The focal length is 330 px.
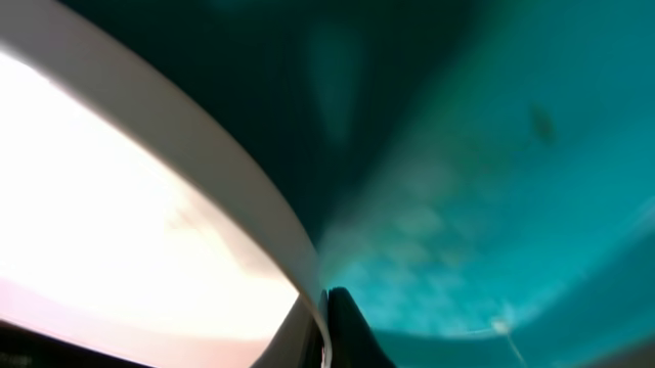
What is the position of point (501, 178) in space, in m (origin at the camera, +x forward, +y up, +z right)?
(0.080, 0.001, 0.043)

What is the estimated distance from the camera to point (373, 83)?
6.7 centimetres

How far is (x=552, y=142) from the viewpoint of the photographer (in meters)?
0.071

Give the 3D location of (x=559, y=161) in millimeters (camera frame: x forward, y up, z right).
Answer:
(74, 5, 53)

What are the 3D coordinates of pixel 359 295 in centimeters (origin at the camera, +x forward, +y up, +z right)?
(13.5, -4.6, 1.4)

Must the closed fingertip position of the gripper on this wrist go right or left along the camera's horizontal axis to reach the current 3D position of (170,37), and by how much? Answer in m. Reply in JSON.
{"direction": "left", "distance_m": 0.028}

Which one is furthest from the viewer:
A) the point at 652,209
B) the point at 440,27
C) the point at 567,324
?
the point at 567,324

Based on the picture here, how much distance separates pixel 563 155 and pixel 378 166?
41 mm

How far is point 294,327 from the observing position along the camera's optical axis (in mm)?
68

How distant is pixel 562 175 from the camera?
0.252 feet

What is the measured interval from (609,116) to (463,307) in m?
0.091

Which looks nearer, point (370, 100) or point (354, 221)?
point (370, 100)

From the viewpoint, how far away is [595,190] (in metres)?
0.079

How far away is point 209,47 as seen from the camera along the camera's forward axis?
0.062 metres

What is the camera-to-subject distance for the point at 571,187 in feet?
0.260

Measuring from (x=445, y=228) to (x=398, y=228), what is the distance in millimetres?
13

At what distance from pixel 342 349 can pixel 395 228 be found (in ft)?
0.151

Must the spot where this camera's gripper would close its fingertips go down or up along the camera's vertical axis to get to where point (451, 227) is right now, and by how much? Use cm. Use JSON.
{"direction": "up", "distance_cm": 2.2}

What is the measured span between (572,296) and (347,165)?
0.092m

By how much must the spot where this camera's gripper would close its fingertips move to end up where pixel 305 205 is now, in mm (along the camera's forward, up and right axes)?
(1, 28, -5)

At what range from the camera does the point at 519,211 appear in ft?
0.287

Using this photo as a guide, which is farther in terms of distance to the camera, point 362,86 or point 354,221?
point 354,221

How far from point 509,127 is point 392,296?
86mm

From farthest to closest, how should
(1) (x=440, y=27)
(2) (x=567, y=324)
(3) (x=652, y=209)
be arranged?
(2) (x=567, y=324) > (3) (x=652, y=209) > (1) (x=440, y=27)

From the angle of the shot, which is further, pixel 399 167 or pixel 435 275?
pixel 435 275

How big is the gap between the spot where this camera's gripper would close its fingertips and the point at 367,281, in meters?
0.035

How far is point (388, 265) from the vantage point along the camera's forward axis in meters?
0.115
